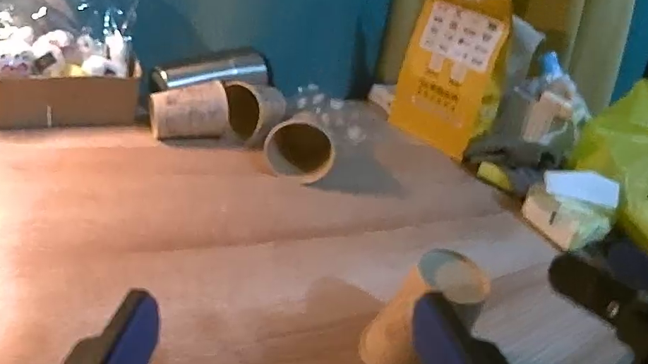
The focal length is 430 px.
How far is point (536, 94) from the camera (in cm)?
62.3
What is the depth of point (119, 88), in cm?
50.7
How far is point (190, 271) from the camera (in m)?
0.34
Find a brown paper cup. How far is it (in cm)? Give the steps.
Position in the image: (192, 109)
Edges: (150, 113), (227, 108)
Size in the image = sqrt((227 - 150)^2 + (113 - 108)^2) = 77 px
Real size ≈ 9.4 cm
Distance = focal length * real size / size in the image = 430 * 9.4 / 77 = 52.5 cm
